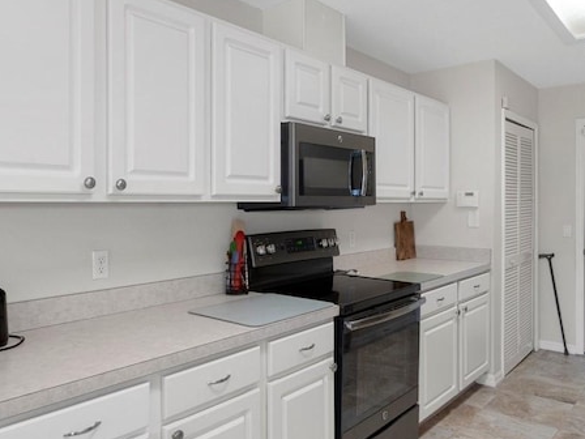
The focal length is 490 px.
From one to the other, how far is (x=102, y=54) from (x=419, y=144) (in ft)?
7.64

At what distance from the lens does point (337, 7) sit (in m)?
2.64

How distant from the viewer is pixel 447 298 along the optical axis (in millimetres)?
3012

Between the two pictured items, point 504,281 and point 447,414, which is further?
point 504,281

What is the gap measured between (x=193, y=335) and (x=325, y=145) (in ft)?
3.90

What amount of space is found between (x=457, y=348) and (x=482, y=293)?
54 centimetres

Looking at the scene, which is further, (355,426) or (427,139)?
(427,139)

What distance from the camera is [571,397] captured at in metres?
3.41

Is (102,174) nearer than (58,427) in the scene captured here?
No

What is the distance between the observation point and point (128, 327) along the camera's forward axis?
1.77 meters

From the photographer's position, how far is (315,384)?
6.55 feet

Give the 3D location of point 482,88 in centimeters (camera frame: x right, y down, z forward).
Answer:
(140, -96, 363)

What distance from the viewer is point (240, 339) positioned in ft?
5.46

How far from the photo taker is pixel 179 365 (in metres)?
1.49

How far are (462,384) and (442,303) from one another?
661 millimetres

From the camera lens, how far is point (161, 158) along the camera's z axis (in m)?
1.78

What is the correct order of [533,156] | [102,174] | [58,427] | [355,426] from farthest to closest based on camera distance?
[533,156] > [355,426] > [102,174] > [58,427]

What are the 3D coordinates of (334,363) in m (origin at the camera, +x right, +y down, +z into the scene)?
(0.18, 0.61, 2.10)

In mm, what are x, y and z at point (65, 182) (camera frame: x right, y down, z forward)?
(-704, -115, 1531)

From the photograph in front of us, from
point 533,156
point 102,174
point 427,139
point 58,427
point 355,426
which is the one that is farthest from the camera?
point 533,156

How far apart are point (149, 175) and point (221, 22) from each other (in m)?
0.71

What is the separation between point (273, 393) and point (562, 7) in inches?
100

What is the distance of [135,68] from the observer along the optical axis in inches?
66.9
